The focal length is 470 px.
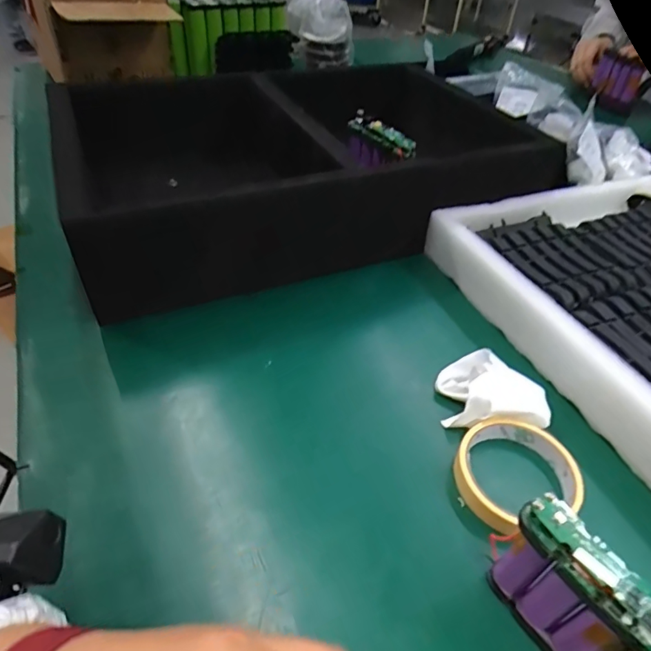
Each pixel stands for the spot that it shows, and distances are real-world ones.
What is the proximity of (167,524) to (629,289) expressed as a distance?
47.1 cm

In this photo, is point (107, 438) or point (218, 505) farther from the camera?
point (107, 438)

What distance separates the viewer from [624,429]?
374mm

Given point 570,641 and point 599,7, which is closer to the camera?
point 570,641

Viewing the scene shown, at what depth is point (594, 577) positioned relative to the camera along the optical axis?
0.746 ft

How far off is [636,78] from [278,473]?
107.2cm

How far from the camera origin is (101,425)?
0.392 m

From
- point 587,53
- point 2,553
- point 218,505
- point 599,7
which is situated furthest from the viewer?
point 599,7

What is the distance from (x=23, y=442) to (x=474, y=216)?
0.501 metres

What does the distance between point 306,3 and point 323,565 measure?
1.092 m

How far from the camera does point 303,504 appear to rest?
342mm

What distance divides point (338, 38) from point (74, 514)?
104.2 cm

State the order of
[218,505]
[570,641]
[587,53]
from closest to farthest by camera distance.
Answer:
[570,641]
[218,505]
[587,53]

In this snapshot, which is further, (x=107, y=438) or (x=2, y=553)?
(x=107, y=438)

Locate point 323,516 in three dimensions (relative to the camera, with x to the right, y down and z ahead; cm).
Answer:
(-0.1, 13.7, 33.6)

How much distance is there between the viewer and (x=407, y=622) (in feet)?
0.944

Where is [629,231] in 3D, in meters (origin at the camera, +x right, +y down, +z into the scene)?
(0.362, -0.112, 0.560)

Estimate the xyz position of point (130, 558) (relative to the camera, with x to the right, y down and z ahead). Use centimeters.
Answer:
(-12.5, 15.0, 30.3)

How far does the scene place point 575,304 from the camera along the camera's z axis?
44.9 cm

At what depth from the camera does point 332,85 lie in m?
0.740

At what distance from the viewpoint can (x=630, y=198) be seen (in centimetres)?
62.6

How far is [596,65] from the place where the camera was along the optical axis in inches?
40.31

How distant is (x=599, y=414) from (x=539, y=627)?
0.180 metres
